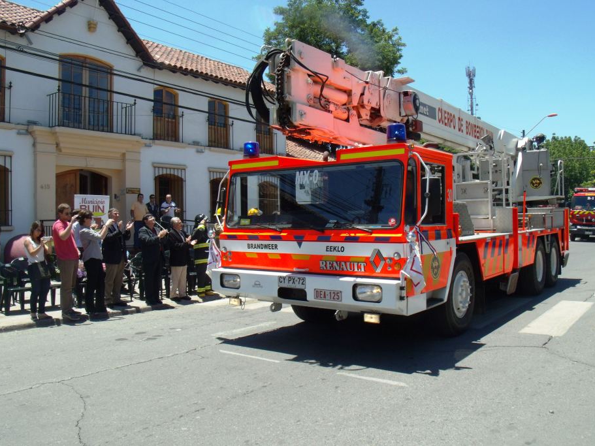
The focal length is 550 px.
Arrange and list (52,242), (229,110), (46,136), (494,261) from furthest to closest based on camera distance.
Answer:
1. (229,110)
2. (46,136)
3. (52,242)
4. (494,261)

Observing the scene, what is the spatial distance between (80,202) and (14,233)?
8.47ft

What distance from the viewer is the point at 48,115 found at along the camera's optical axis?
15683 millimetres

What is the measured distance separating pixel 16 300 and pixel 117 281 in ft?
6.72

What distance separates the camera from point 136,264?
11.4 meters

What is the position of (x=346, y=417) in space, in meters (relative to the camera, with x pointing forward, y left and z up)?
(4.54, -0.40, -1.61)

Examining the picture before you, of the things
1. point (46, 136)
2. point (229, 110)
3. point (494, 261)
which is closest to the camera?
point (494, 261)

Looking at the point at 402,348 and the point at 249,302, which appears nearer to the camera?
the point at 402,348

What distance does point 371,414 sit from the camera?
182 inches

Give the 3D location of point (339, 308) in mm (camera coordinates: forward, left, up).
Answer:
(6134, -474, -955)

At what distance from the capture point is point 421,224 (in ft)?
20.1

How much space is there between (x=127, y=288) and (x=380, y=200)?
7.45 metres

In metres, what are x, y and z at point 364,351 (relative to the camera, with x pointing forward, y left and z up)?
(6.63, -0.81, -1.55)

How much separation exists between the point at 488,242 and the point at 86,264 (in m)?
6.38

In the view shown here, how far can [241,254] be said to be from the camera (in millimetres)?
7113

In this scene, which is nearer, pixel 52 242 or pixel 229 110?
pixel 52 242

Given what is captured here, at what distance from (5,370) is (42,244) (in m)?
3.19

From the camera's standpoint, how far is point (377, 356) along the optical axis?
253 inches

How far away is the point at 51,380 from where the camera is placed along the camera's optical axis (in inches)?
223

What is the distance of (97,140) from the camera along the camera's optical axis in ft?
54.0

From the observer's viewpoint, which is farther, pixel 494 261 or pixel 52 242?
pixel 52 242

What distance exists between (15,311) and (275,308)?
5.07m

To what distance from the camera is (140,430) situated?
14.1ft
